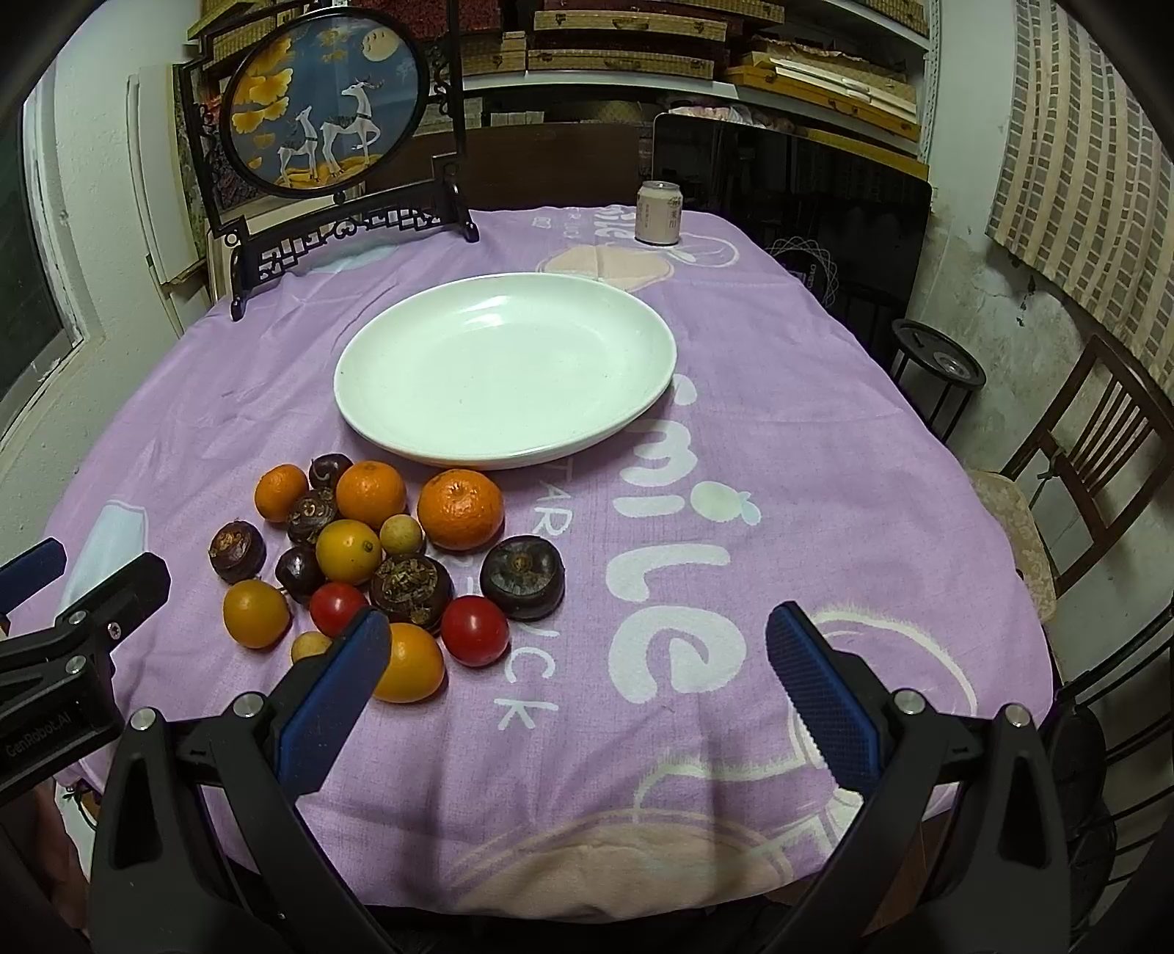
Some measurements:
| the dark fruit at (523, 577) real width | 40 millimetres |
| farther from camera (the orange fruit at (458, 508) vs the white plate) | the white plate |
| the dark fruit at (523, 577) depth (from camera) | 203 millimetres |
